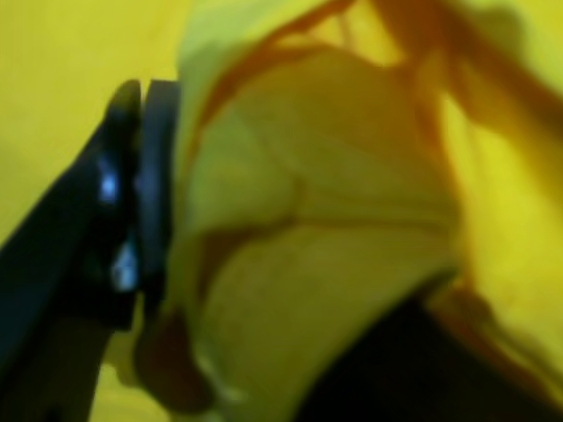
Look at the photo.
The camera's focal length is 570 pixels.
- Along the optical axis, what's the offset from the point at (233, 209) to the point at (24, 132)? Answer in a sentence.
- Along the viewing axis, the point at (24, 132) lies beyond the point at (233, 209) by 9.4 centimetres.
- Along the optical axis, what's the offset from the point at (45, 312) to the point at (125, 169)? Answer in a sentence.
- Along the viewing axis, the point at (125, 169) lies beyond the point at (45, 312) by 2.5 centimetres.
- At what distance from the camera does the point at (45, 257) appear? Tell me briefly.
- The point at (45, 257) sits 7.2 centimetres from the camera.
